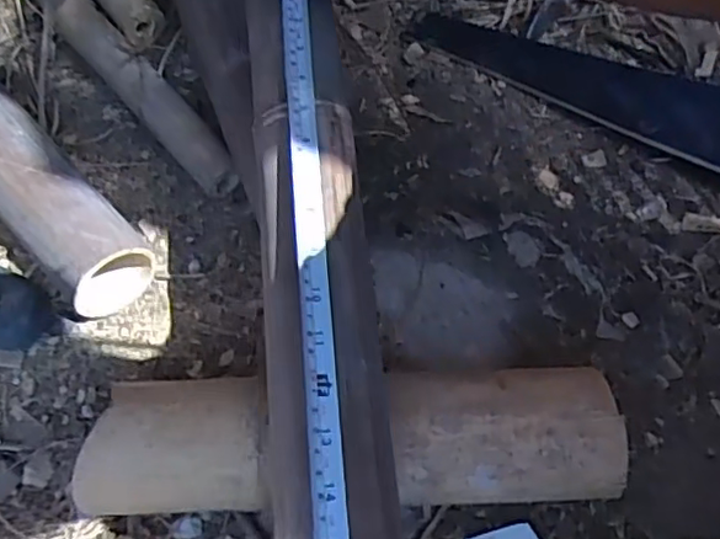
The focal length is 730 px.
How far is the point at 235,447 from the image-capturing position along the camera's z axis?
43.7 cm

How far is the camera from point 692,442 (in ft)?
1.65

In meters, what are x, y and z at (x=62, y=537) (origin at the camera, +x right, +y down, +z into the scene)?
(-0.185, 0.165, 0.482)

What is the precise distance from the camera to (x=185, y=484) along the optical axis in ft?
1.45

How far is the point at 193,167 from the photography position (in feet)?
1.99

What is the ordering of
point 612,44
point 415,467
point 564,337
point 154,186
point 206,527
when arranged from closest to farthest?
point 415,467 < point 206,527 < point 564,337 < point 154,186 < point 612,44

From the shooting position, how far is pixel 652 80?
673 millimetres

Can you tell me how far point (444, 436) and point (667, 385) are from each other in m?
0.20

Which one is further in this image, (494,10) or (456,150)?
(494,10)

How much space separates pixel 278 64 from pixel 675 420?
0.37 m

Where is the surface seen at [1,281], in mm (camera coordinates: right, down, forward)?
(-262, 7, 550)

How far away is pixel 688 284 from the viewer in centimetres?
57.3

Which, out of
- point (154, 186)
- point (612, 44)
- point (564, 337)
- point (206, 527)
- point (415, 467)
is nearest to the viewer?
point (415, 467)

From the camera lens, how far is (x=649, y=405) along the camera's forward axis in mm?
520

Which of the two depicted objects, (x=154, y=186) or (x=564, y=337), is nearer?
(x=564, y=337)

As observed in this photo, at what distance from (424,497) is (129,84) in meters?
0.43

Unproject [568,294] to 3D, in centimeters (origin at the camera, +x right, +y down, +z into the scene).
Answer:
(16.1, 1.8, 55.5)

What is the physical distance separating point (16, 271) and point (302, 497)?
0.34 metres

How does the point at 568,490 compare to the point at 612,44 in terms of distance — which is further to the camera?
the point at 612,44

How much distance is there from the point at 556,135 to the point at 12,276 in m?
0.47

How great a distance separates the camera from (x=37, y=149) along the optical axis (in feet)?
1.81

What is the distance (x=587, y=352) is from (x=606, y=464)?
4.57 inches

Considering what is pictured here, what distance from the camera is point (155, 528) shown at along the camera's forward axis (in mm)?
483
